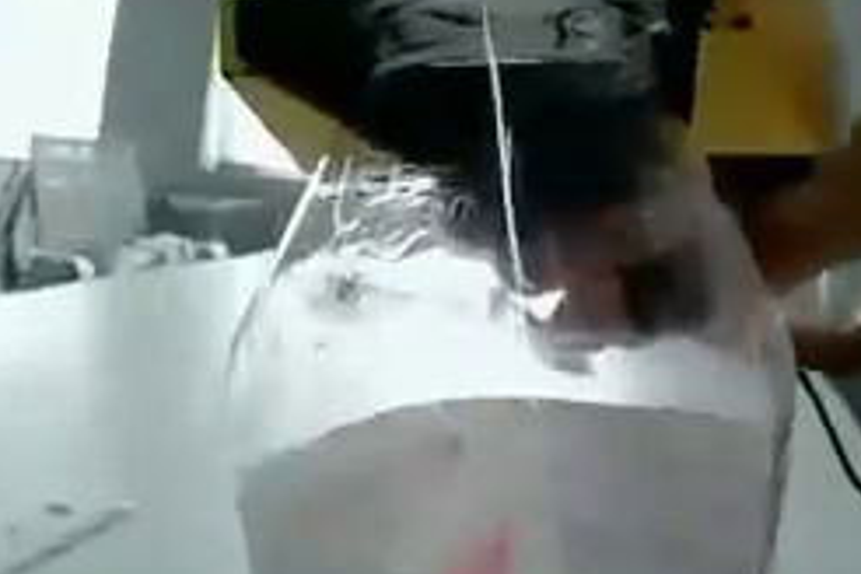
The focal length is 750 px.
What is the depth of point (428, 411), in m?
0.068
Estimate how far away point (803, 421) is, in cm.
83.7
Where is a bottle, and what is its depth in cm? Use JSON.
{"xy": [512, 393], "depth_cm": 6.7}
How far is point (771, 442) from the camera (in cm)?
7.4
